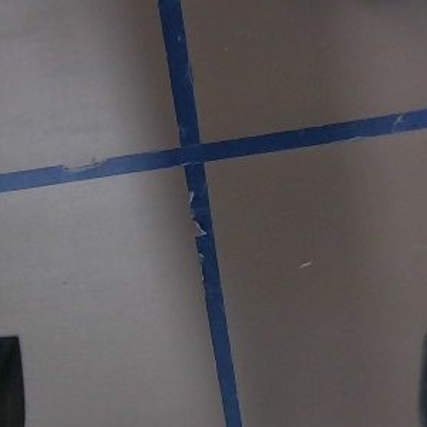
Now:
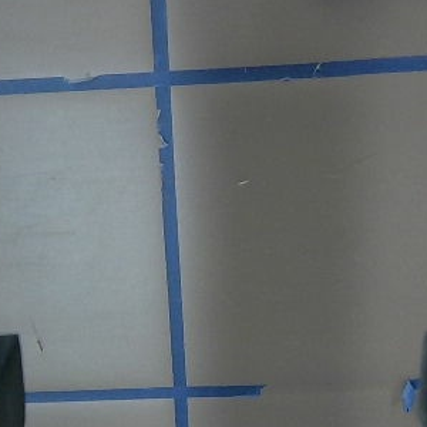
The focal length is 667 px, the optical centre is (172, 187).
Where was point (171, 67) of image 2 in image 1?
[203, 140]
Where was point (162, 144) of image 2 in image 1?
[199, 232]
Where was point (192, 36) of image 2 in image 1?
[228, 98]
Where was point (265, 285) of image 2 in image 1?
[338, 372]
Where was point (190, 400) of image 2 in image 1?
out of view
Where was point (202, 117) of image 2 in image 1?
[249, 195]
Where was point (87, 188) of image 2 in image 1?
[109, 291]
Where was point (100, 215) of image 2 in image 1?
[129, 318]
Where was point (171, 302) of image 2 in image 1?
[225, 400]
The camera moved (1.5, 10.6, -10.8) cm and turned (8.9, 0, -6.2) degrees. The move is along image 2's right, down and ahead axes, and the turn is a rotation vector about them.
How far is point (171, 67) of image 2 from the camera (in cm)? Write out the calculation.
Same point in image 1: (203, 140)
Lens distortion: small
Corrected for the turn = (203, 140) rotated by (-8.9, 0, 6.2) degrees = (202, 247)
Shift in y = 247 - 67 = 180 px
Pixels from centre = 247 - 187 = 60 px
Depth = (focal length · move down - pixels from centre · move ahead) / shift = (667 · 10.6 - 60 · (-10.8)) / 180 = (7070.2 - (-648)) / 180 = 7718.2 / 180 = 42.9 cm
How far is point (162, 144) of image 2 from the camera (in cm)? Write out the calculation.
Same point in image 1: (199, 232)
Lens distortion: small
Corrected for the turn = (199, 232) rotated by (-8.9, 0, 6.2) degrees = (189, 341)
Shift in y = 341 - 144 = 197 px
Pixels from centre = 341 - 187 = 154 px
Depth = (focal length · move down - pixels from centre · move ahead) / shift = (667 · 10.6 - 154 · (-10.8)) / 197 = (7070.2 - (-1663.2)) / 197 = 8733.4 / 197 = 44.3 cm
